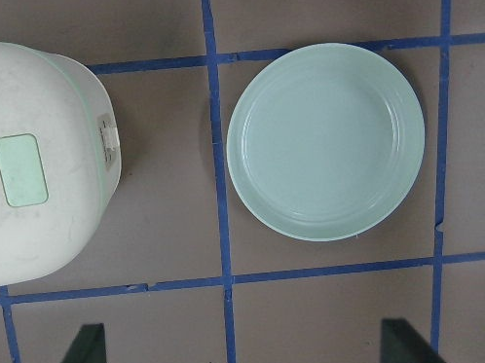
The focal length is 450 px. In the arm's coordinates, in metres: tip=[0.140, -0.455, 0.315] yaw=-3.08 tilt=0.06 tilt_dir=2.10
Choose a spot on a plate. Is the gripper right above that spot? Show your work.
Plate: at (326, 140)
Where the gripper would land: (210, 177)
Gap right in the picture ≈ 0.121 m
Gap up in the picture ≈ 0.039 m
Picture right, in the arm's axes = (cos(yaw), sin(yaw)) = (cos(-3.08), sin(-3.08)) = (-0.998, -0.062)
Picture up, in the arm's axes = (-sin(yaw), cos(yaw)) = (0.062, -0.998)
Move = gap right * picture right + gap up * picture up = 0.121 * (-0.998, -0.062) + 0.039 * (0.062, -0.998) = (-0.118, -0.046) m
New position = tip + move = (0.140, -0.455) + (-0.118, -0.046) = (0.022, -0.501) m
Distance to move = sqrt((-0.118)^2 + (-0.046)^2) = 0.127 m
Lined up (within 0.02 m)? 0.127 >= 0.02, so no
